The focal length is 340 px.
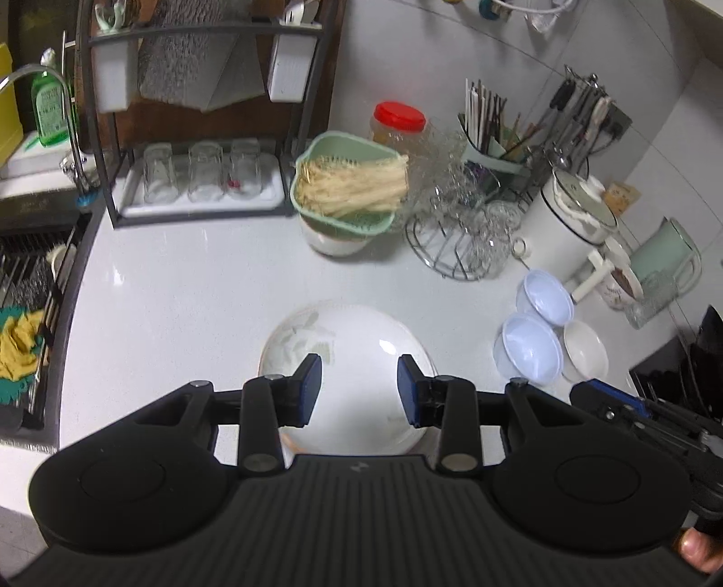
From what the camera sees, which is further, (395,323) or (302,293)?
(302,293)

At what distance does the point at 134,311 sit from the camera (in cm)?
35.2

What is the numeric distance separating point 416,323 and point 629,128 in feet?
3.170

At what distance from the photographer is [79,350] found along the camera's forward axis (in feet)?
0.971

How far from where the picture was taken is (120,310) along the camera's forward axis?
347 mm

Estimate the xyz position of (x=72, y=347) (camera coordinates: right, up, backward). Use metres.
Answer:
(-0.348, -0.077, -0.293)

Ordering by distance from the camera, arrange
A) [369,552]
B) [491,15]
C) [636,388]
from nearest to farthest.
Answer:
[369,552], [491,15], [636,388]

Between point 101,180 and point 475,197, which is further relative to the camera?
point 475,197

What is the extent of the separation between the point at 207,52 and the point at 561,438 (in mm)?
434

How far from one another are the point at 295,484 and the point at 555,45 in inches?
32.45

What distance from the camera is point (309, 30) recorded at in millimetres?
303

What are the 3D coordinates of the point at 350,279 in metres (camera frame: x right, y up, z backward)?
(-0.014, 0.007, -0.484)

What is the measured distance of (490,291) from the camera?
55.3cm

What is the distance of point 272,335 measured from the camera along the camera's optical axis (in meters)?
0.339

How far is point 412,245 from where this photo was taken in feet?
1.841

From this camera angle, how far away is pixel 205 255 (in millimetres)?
437

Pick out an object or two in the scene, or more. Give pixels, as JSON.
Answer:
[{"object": "sink", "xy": [27, 289]}]

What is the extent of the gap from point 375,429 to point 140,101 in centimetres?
55.2
